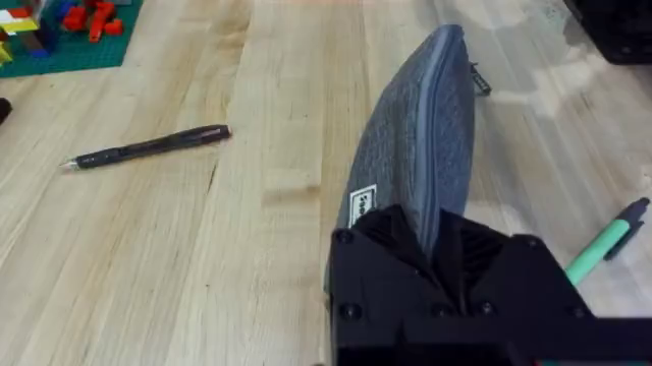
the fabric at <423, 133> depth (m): 0.165
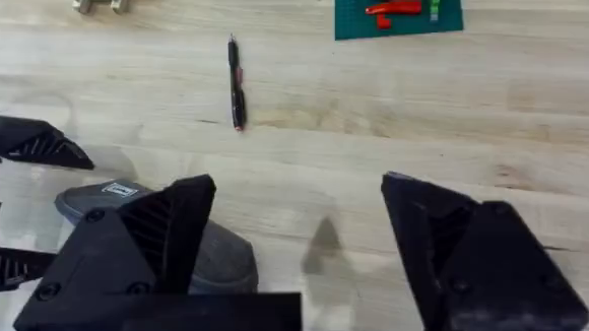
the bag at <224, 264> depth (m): 0.381
